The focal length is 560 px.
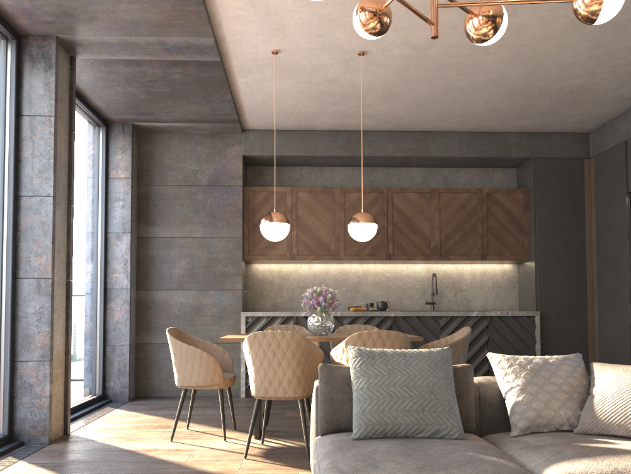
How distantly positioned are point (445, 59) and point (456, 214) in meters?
2.29

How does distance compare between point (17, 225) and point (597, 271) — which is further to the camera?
point (597, 271)

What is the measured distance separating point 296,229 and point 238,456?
337cm

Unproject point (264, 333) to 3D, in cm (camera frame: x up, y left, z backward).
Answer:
(-62, 32, -352)

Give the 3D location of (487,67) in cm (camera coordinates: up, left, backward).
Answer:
(145, -148, -494)

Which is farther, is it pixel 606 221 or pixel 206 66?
pixel 606 221

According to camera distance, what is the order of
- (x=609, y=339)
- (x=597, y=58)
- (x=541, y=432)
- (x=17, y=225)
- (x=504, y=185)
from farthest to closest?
(x=504, y=185)
(x=609, y=339)
(x=597, y=58)
(x=17, y=225)
(x=541, y=432)

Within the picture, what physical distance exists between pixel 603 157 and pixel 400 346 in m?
4.19

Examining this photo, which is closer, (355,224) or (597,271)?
(355,224)

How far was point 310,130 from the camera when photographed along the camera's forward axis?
658cm

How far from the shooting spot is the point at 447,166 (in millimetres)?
7039

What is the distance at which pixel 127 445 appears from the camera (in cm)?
388

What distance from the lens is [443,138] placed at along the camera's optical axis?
6626 mm

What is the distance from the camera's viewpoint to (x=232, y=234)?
6.39 meters

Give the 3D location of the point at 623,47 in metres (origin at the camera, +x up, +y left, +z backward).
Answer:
(1.50, -2.46, -4.59)

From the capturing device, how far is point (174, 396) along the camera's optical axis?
20.1 ft

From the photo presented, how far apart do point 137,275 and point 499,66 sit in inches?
169

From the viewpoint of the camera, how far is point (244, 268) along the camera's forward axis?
6.64 metres

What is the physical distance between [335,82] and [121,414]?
12.0ft

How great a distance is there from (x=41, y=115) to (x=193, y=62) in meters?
1.26

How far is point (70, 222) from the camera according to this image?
14.6 ft

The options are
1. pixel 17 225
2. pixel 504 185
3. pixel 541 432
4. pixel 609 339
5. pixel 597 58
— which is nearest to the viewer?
pixel 541 432

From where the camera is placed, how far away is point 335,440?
2.47 m
